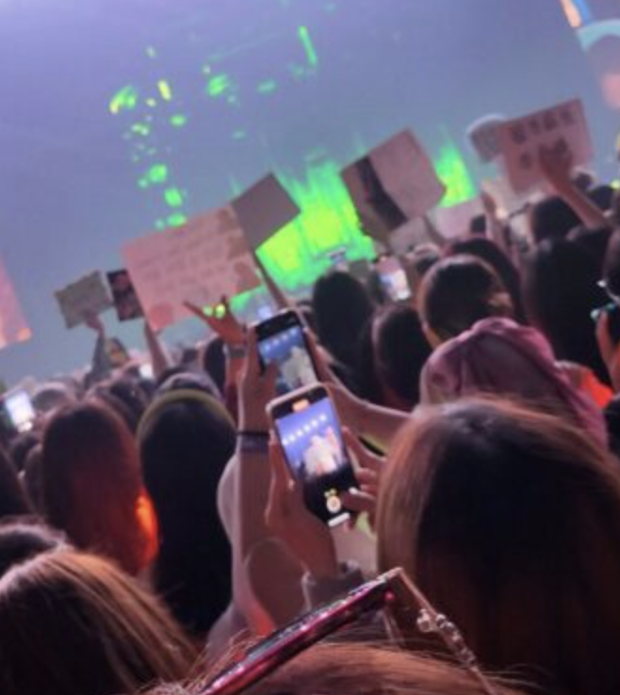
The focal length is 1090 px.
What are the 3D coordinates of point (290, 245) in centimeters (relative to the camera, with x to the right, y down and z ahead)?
(-33, -172, 1844)

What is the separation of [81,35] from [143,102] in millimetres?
1743

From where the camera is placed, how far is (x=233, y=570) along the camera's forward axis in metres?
2.25

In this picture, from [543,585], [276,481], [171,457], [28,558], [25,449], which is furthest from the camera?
[25,449]

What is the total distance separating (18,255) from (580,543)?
1911cm

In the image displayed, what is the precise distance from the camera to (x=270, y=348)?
2573mm

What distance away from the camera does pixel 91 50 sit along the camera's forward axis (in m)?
18.2

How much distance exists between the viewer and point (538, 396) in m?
2.28

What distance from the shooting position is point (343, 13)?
18.6 meters

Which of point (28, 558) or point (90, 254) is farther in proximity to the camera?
point (90, 254)

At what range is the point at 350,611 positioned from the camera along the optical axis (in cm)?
55

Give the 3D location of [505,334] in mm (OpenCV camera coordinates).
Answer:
(415, -28, 2337)

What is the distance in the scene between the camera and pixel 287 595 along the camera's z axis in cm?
210

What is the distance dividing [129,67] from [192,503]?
55.8 feet

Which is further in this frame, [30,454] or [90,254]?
[90,254]

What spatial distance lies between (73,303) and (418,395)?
3124 millimetres

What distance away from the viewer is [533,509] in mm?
1203

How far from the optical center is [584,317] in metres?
3.38

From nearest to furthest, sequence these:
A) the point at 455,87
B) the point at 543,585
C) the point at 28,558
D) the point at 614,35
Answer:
the point at 543,585, the point at 28,558, the point at 614,35, the point at 455,87

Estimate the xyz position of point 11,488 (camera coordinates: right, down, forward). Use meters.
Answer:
(-0.96, 0.45, 3.49)

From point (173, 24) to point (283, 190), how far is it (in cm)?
1451

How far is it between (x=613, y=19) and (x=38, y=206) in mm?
10318

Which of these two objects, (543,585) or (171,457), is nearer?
(543,585)
